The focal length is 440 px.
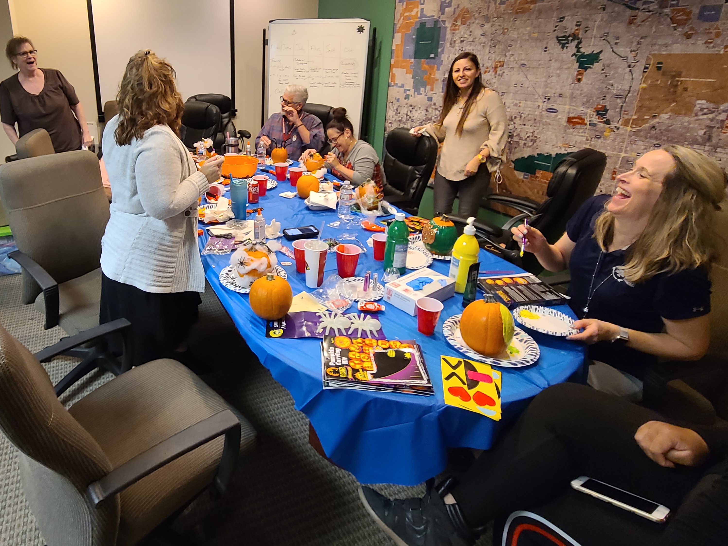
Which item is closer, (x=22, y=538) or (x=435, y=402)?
(x=435, y=402)

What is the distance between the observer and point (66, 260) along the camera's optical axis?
6.02 ft

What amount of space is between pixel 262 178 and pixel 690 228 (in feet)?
6.11

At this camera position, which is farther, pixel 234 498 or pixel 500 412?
pixel 234 498

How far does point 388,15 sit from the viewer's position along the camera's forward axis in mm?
4358

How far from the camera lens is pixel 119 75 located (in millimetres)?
4605

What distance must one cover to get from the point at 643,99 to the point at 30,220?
10.1 ft

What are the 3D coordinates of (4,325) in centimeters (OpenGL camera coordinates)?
(-197, -29, -241)

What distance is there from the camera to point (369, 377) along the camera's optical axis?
1030 mm

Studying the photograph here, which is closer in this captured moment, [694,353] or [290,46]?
[694,353]

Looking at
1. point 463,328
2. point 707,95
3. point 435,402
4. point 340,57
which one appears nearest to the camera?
point 435,402

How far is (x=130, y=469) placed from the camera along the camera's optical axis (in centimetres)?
90

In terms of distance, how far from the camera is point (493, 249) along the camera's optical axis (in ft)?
7.51

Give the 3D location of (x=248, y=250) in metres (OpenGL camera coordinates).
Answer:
(-0.37, 0.07, -1.42)

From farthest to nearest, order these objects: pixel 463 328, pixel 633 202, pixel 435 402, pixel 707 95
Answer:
1. pixel 707 95
2. pixel 633 202
3. pixel 463 328
4. pixel 435 402

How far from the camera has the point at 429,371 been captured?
1080mm

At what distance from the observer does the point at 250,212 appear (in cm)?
208

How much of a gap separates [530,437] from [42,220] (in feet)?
6.18

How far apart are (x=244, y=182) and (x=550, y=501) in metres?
1.59

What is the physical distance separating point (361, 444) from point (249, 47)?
5.21m

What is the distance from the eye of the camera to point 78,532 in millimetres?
891

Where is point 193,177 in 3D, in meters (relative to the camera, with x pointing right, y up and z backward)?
(-0.62, 0.35, -1.59)

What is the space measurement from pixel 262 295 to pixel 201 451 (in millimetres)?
423
